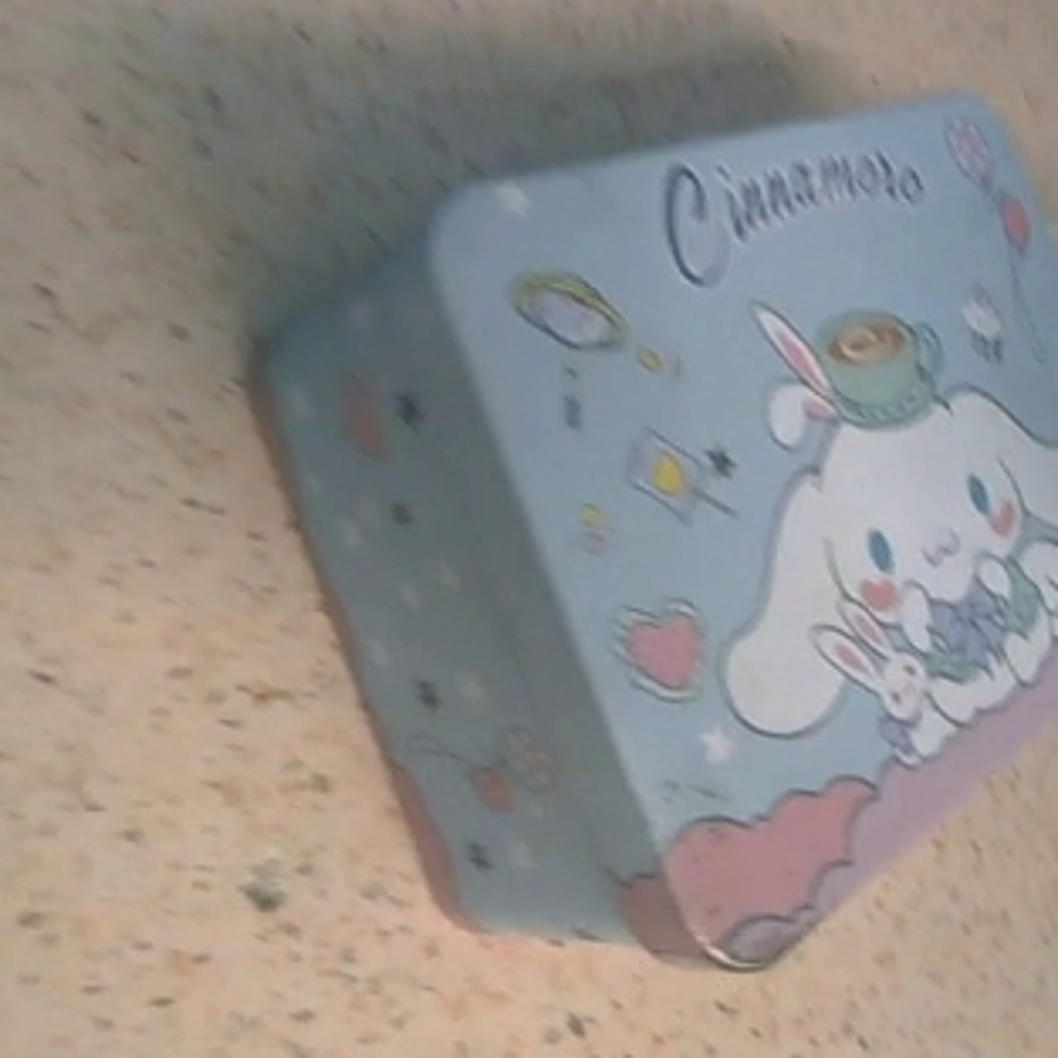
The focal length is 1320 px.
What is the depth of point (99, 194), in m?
0.25
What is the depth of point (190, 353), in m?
0.25
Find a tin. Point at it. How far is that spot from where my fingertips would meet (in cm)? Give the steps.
Where the fingertips would meet: pixel (588, 823), depth ≈ 9.3 cm
Tin: pixel (741, 512), depth ≈ 22.3 cm
Ahead = object depth − fingertip depth = 22.3 − 9.3 = 13.0 cm
Right of the fingertips ≈ 2.8 cm
Down from the fingertips ≈ -0.5 cm
Distance = √(ahead² + right² + down²) = √(13.0² + 2.8² + (-0.5)²) = 13.3 cm
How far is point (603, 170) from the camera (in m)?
0.23
